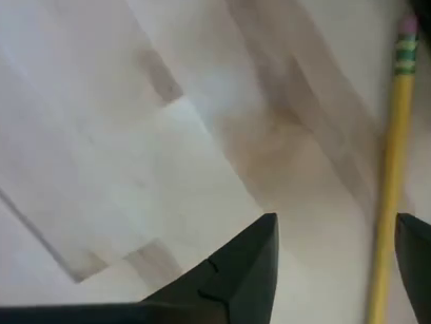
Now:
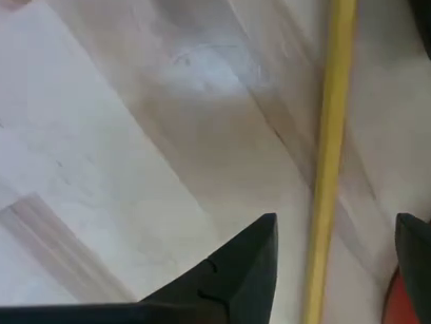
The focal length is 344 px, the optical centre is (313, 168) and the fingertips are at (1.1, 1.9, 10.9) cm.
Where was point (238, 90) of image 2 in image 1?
[320, 155]
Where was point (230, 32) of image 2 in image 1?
[316, 115]
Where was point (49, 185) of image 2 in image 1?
[170, 232]
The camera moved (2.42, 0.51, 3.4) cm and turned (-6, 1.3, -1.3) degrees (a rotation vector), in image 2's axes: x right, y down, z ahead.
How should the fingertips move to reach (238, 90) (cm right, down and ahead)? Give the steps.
Same point in image 1: (320, 155)
Lens distortion: small
Without the rotation = (320, 155) rotated by (6, -1.3, 1.3) degrees = (313, 119)
Parallax in x = 313 - 238 = 75 px
Pixels from centre = 313 - 313 = 0 px
Depth = (focal length * move right - pixels from centre * move ahead) / parallax = (344 * 2.42 - 0 * 3.4) / 75 = (832.48 - 0) / 75 = 832.48 / 75 = 11.1 cm
Right of the camera = (x - centre x) * depth / focal length = (238 - 313) * 11.1 / 344 = -2.4 cm
Down from the camera = (y - centre y) * depth / focal length = (90 - 168) * 11.1 / 344 = -2.5 cm
From the fingertips = (right, down, depth) - fingertips = (-2.4, -2.5, 11.1) - (1.1, 1.9, 10.9) = (-3.5, -4.4, 0.2) cm
Between the fingers? no
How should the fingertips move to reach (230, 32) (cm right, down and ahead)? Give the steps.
Same point in image 1: (316, 115)
Lens distortion: small
Without the rotation = (316, 115) rotated by (6, -1.3, 1.3) degrees = (310, 77)
Parallax in x = 310 - 230 = 80 px
Pixels from centre = 310 - 313 = -3 px
Depth = (focal length * move right - pixels from centre * move ahead) / parallax = (344 * 2.42 - (-3) * 3.4) / 80 = (832.48 - (-10.2)) / 80 = 842.68 / 80 = 10.5 cm
Right of the camera = (x - centre x) * depth / focal length = (230 - 313) * 10.5 / 344 = -2.5 cm
Down from the camera = (y - centre y) * depth / focal length = (32 - 168) * 10.5 / 344 = -4.2 cm
From the fingertips = (right, down, depth) - fingertips = (-2.5, -4.2, 10.5) - (1.1, 1.9, 10.9) = (-3.6, -6.1, -0.4) cm
Between the fingers? no
